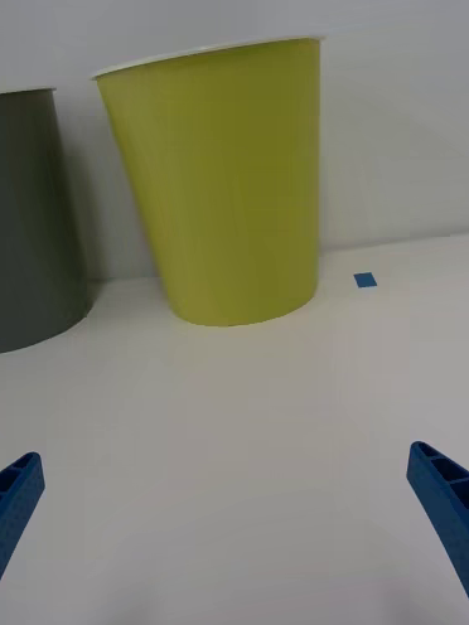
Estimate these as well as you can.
the point at x=168, y=400 / the point at x=199, y=542 distance (m) = 0.14
distance camera to the point at x=168, y=400 (m) = 0.37
nearer of the point at x=212, y=112 and the point at x=362, y=151 = point at x=212, y=112
further back: the point at x=199, y=542 or the point at x=197, y=39 = point at x=197, y=39
range to the point at x=54, y=620 (m) = 0.22
